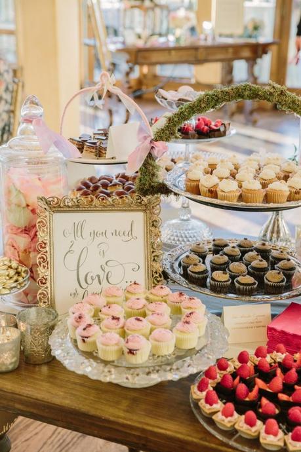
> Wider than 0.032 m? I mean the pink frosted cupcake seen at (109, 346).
yes
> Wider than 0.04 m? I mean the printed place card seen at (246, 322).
yes
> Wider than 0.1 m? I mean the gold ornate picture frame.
yes
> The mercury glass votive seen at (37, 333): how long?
0.11 m
